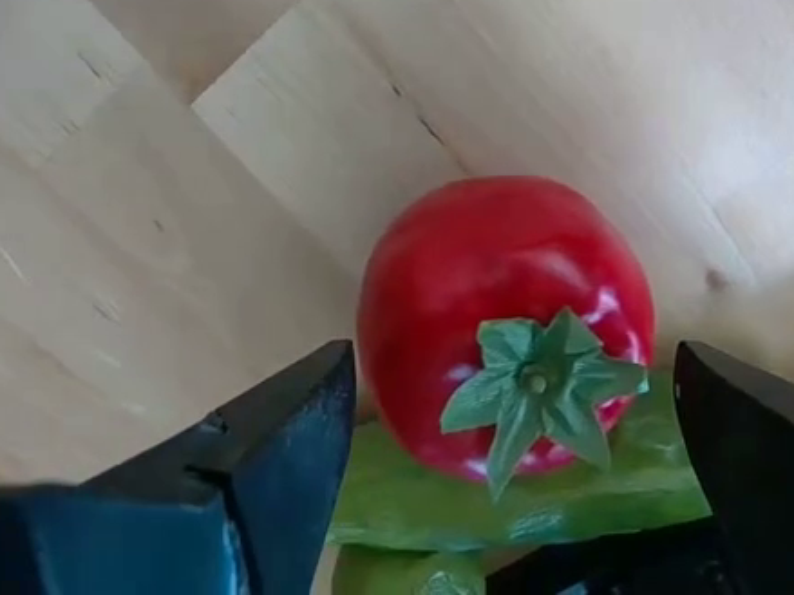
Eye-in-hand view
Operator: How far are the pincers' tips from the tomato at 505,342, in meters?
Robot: 0.007
